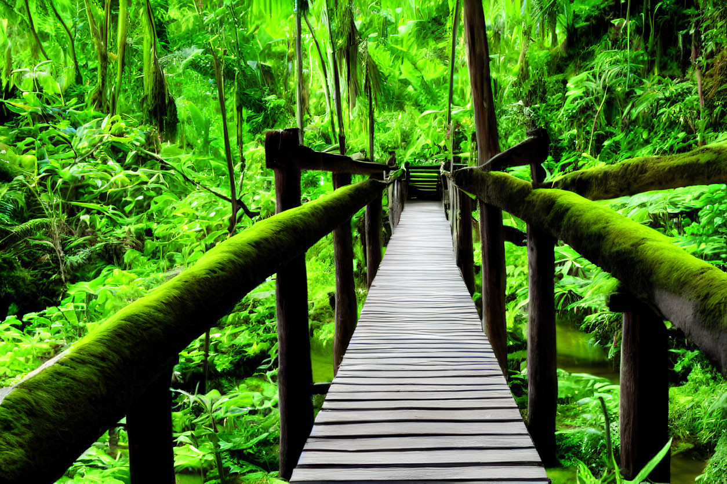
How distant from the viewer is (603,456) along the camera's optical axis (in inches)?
133

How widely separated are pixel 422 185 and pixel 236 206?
15.8 meters

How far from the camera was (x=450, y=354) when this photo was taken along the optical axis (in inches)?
123

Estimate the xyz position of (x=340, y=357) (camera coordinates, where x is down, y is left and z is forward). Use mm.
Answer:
(1042, 211, 4504)

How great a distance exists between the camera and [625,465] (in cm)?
172

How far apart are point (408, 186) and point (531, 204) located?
55.8ft

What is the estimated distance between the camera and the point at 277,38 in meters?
8.95

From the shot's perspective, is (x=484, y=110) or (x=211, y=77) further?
(x=211, y=77)

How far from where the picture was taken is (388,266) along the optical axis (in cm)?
607

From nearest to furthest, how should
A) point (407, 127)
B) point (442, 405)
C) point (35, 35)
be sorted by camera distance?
point (442, 405) < point (35, 35) < point (407, 127)

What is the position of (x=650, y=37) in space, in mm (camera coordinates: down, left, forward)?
(-3012, -4214, 7352)

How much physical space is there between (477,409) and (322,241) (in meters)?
8.41

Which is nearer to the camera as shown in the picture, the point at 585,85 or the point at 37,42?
the point at 37,42

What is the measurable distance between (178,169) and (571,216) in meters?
4.22

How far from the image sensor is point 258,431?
5223mm

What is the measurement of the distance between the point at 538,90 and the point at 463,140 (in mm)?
5323

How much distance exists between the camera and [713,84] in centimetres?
517

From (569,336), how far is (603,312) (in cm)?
366

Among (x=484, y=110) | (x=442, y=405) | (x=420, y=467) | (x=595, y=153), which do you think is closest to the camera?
(x=420, y=467)

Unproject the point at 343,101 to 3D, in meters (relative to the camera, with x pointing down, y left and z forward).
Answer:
(-2.88, 0.41, 10.23)

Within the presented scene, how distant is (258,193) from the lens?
23.3 feet

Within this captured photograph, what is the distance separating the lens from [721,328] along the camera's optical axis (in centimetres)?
79

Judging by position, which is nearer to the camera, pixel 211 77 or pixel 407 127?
pixel 211 77
